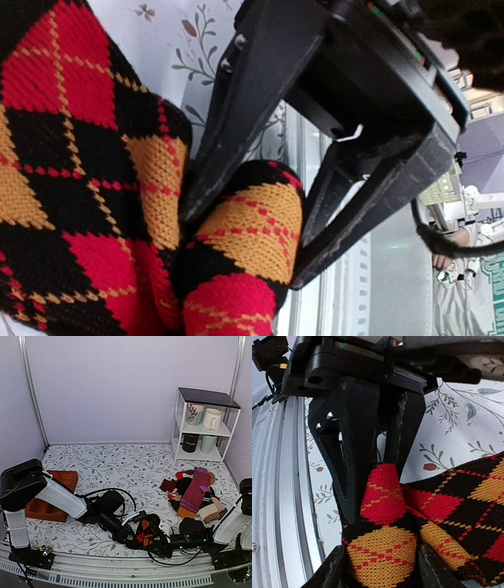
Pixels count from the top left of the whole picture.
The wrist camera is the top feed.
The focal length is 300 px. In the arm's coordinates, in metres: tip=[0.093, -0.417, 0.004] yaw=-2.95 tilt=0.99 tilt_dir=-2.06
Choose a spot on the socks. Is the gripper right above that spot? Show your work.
Socks: at (79, 147)
Going straight down, the gripper lands at: (217, 326)
Gap right in the picture ≈ -0.052 m
Gap up in the picture ≈ 0.054 m
Picture right, in the arm's axes = (cos(yaw), sin(yaw)) = (cos(-2.95), sin(-2.95)) = (-0.982, -0.190)
Picture up, in the arm's axes = (-sin(yaw), cos(yaw)) = (0.190, -0.982)
Move = gap right · picture right + gap up · picture up = -0.052 · (-0.982, -0.190) + 0.054 · (0.190, -0.982) = (0.061, -0.043) m
Target = tip + move = (0.093, -0.417) + (0.061, -0.043) = (0.154, -0.460) m
Distance to move = √(0.061² + (-0.043)²) = 0.075 m
Lined up (within 0.02 m)? 0.075 ≥ 0.02, so no
